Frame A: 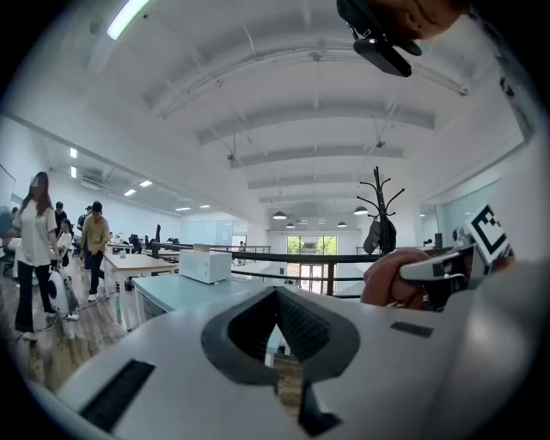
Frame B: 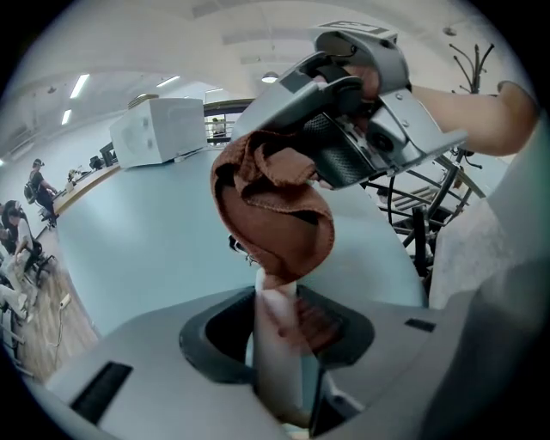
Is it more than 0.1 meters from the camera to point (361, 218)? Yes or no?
yes
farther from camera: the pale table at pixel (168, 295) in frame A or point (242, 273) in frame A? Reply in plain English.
Point (242, 273) in frame A, by depth.
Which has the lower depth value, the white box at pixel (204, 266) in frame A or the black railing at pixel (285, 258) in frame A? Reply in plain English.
That would be the white box.
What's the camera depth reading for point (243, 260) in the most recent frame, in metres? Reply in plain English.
About 0.13 meters from the camera.
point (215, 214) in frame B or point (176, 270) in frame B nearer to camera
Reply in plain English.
It looks like point (176, 270) in frame B is nearer.
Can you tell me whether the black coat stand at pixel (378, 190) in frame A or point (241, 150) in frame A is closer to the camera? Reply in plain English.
the black coat stand at pixel (378, 190) in frame A
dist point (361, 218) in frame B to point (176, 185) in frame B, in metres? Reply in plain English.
~0.40 meters
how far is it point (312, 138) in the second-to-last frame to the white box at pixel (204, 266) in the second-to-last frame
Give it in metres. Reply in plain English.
Approximately 3.73 meters.
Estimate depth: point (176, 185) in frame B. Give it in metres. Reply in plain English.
It's 0.26 meters away.
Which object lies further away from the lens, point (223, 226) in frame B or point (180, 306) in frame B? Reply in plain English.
Point (223, 226) in frame B is the more distant one.
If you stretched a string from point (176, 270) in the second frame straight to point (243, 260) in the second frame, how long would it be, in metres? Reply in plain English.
Somewhere around 0.07 meters.
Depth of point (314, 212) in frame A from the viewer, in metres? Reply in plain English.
It's about 6.07 meters away.
